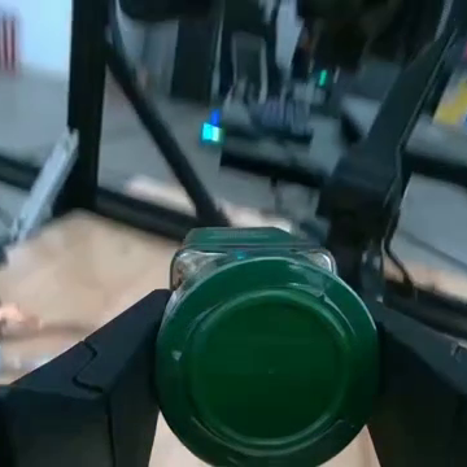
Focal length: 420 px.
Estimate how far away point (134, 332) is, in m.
0.08
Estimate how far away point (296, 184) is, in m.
0.76
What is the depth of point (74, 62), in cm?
47.8
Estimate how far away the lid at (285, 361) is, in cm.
8.1
